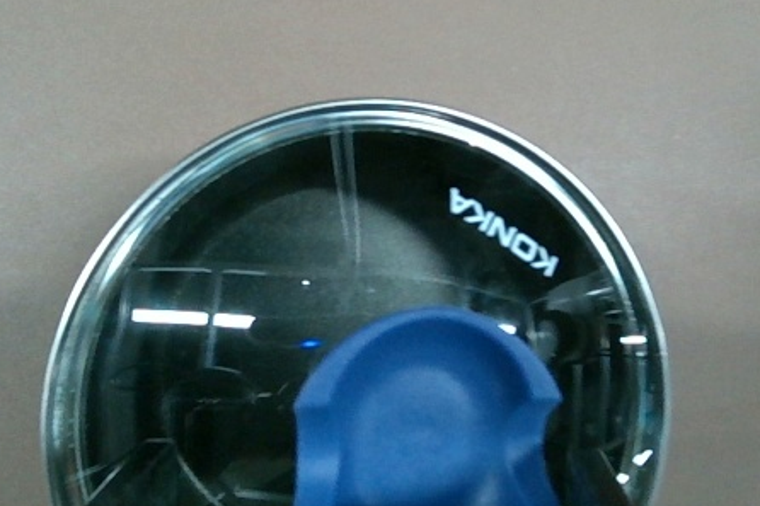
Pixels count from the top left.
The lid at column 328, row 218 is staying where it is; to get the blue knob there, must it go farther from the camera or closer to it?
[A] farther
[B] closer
A

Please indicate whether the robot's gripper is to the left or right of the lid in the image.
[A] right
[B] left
A

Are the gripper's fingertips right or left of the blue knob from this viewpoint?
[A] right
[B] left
B

